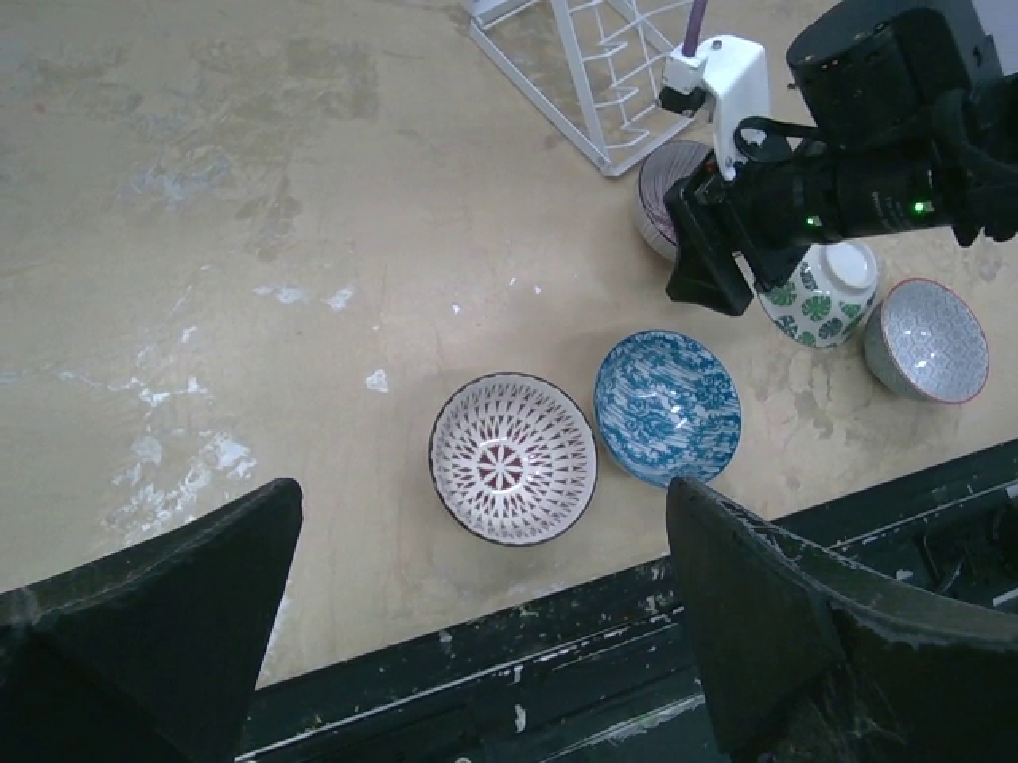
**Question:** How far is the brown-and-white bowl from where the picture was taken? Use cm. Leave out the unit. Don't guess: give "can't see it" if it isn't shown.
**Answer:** 44.9

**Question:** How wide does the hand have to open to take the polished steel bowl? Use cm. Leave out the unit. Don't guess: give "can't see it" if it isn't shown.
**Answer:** can't see it

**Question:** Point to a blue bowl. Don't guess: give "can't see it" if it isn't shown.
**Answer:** x=668, y=404

